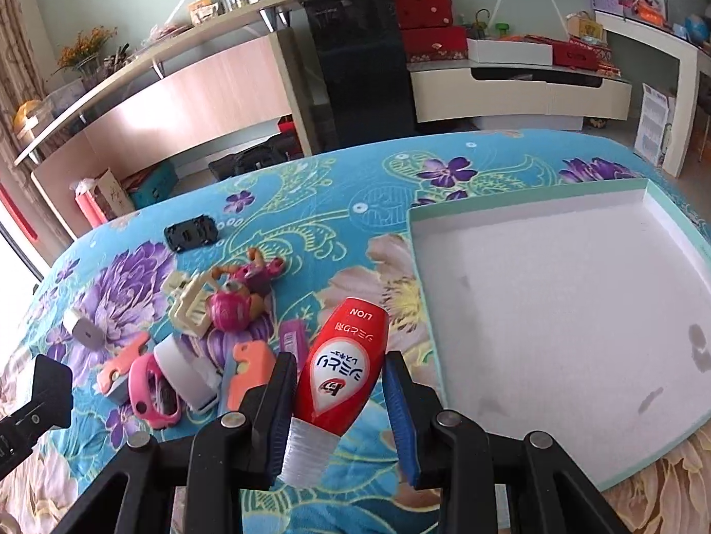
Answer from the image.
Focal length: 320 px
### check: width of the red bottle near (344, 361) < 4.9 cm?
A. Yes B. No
A. Yes

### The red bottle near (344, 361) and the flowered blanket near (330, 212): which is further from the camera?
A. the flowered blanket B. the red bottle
A. the flowered blanket

